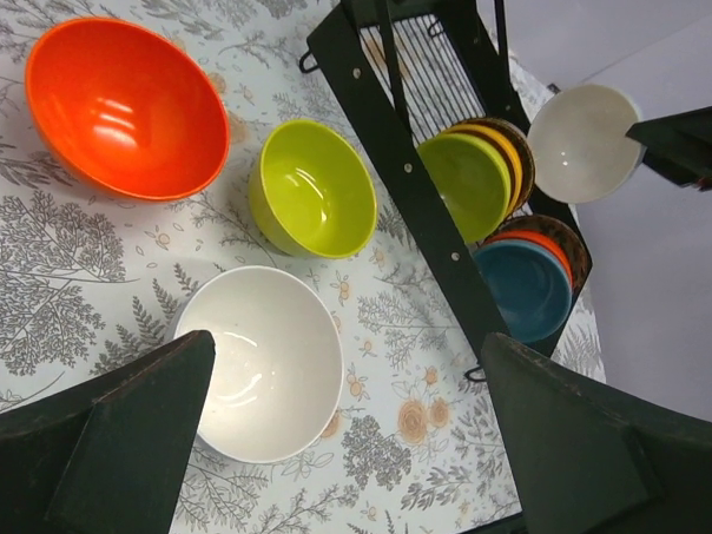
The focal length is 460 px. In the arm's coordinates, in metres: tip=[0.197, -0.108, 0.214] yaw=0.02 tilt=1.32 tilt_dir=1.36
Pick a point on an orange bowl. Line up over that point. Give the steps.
Orange bowl: pixel (129, 112)
Where the gripper would land: (135, 394)
Error right in the picture ≈ -0.044 m
Error up in the picture ≈ 0.170 m
Picture right, in the arm's axes = (cos(yaw), sin(yaw)) = (cos(0.02), sin(0.02)) = (1.000, 0.020)
Picture up, in the arm's axes = (-sin(yaw), cos(yaw)) = (-0.020, 1.000)
Move = error right * picture right + error up * picture up = -0.044 * (1.000, 0.020) + 0.170 * (-0.020, 1.000) = (-0.047, 0.169) m
New position = tip + move = (0.197, -0.108) + (-0.047, 0.169) = (0.150, 0.061) m
Length of the move = sqrt((-0.047)^2 + 0.169^2) = 0.175 m
Lined up before the move (within 0.02 m)? 0.175 >= 0.02, so no
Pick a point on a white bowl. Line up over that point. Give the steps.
White bowl: pixel (272, 397)
Where the gripper would land: (135, 394)
Error right in the picture ≈ 0.086 m
Error up in the picture ≈ 0.004 m
Picture right, in the arm's axes = (cos(yaw), sin(yaw)) = (cos(0.02), sin(0.02)) = (1.000, 0.020)
Picture up, in the arm's axes = (-sin(yaw), cos(yaw)) = (-0.020, 1.000)
Move = error right * picture right + error up * picture up = 0.086 * (1.000, 0.020) + 0.004 * (-0.020, 1.000) = (0.086, 0.006) m
New position = tip + move = (0.197, -0.108) + (0.086, 0.006) = (0.283, -0.102) m
Length of the move = sqrt(0.086^2 + 0.006^2) = 0.086 m
Lined up before the move (within 0.02 m)? 0.086 >= 0.02, so no
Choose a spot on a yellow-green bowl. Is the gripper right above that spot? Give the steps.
Yellow-green bowl: pixel (311, 199)
Where the gripper would land: (135, 394)
Error right in the picture ≈ 0.113 m
Error up in the picture ≈ 0.175 m
Picture right, in the arm's axes = (cos(yaw), sin(yaw)) = (cos(0.02), sin(0.02)) = (1.000, 0.020)
Picture up, in the arm's axes = (-sin(yaw), cos(yaw)) = (-0.020, 1.000)
Move = error right * picture right + error up * picture up = 0.113 * (1.000, 0.020) + 0.175 * (-0.020, 1.000) = (0.110, 0.177) m
New position = tip + move = (0.197, -0.108) + (0.110, 0.177) = (0.307, 0.069) m
Length of the move = sqrt(0.110^2 + 0.177^2) = 0.208 m
Lined up (within 0.02 m)? 0.208 >= 0.02, so no
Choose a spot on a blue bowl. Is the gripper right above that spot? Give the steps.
Blue bowl: pixel (527, 279)
Where the gripper would land: (135, 394)
Error right in the picture ≈ 0.346 m
Error up in the picture ≈ 0.143 m
Picture right, in the arm's axes = (cos(yaw), sin(yaw)) = (cos(0.02), sin(0.02)) = (1.000, 0.020)
Picture up, in the arm's axes = (-sin(yaw), cos(yaw)) = (-0.020, 1.000)
Move = error right * picture right + error up * picture up = 0.346 * (1.000, 0.020) + 0.143 * (-0.020, 1.000) = (0.343, 0.150) m
New position = tip + move = (0.197, -0.108) + (0.343, 0.150) = (0.540, 0.042) m
Length of the move = sqrt(0.343^2 + 0.150^2) = 0.374 m
Lined up (within 0.02 m)? 0.374 >= 0.02, so no
